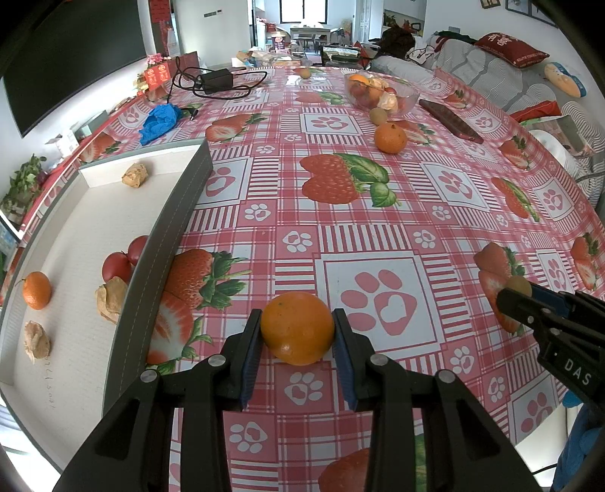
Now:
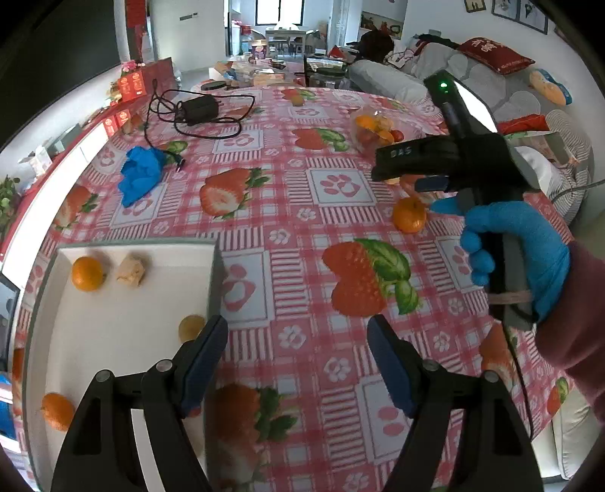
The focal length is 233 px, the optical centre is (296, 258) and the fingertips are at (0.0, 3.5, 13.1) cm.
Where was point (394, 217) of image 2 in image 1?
[376, 142]
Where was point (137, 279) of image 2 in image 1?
[138, 179]
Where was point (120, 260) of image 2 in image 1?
[128, 167]
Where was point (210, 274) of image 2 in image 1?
[191, 158]
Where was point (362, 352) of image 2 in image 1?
[328, 231]
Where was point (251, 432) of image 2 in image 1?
[194, 296]
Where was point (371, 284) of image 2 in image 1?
[345, 181]
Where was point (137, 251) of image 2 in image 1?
[142, 160]
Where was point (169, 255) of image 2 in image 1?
[167, 161]
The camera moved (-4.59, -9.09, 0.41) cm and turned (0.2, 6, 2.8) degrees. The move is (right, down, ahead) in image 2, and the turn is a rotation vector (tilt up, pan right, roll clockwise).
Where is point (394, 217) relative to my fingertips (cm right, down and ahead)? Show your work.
In image 1: (376, 142)
Lens distortion: too large to triangulate
Estimated depth ~ 22.6 cm
Right of the camera ~ 10.2 cm
Down from the camera ~ -4.2 cm
From the fingertips = (right, down, depth) - fingertips = (10.2, -4.2, 22.6) - (0.0, 3.5, 13.1) = (10.2, -7.7, 9.5) cm
Between the fingers? no
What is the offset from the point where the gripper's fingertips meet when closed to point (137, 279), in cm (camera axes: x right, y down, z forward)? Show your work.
In image 1: (138, 179)
Lens distortion: too large to triangulate
Estimated depth ~ 16.6 cm
Right of the camera ~ -13.7 cm
Down from the camera ~ 1.9 cm
From the fingertips = (right, down, depth) - fingertips = (-13.7, 1.9, 16.6) - (0.0, 3.5, 13.1) = (-13.7, -1.6, 3.5) cm
Between the fingers? no
